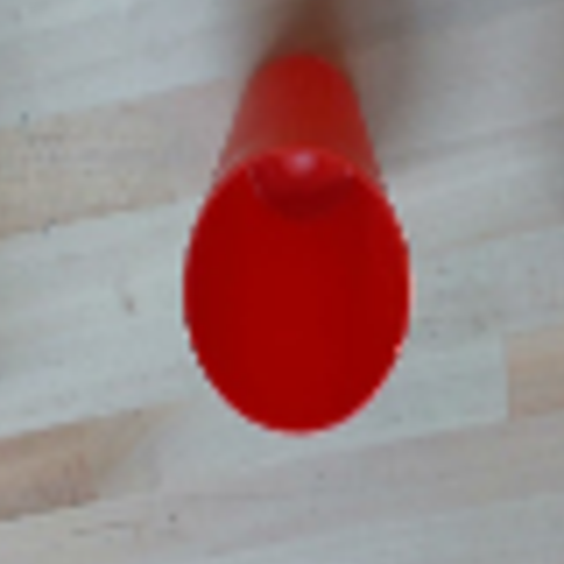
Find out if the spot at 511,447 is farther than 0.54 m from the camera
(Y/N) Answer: N
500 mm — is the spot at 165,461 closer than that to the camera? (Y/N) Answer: Y
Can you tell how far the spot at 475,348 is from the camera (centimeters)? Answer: 37.7 cm
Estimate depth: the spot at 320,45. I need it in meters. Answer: 0.323 m
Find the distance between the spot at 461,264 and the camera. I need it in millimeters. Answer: 361 mm
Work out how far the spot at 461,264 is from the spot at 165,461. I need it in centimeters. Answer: 14.6 cm
